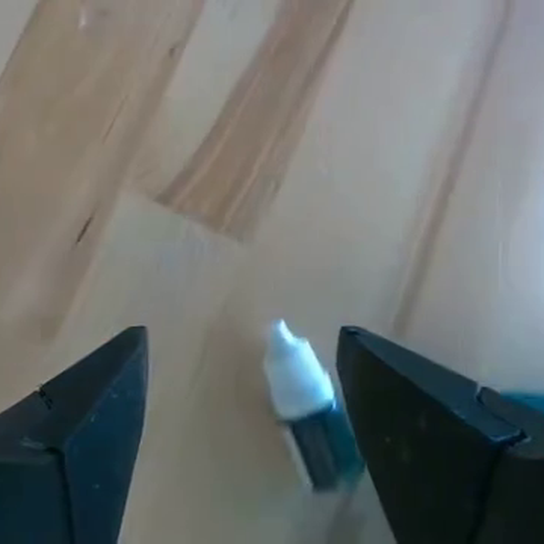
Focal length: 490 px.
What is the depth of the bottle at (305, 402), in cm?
13.1
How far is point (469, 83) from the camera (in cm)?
17.0
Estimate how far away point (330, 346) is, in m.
0.153
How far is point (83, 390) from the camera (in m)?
0.074
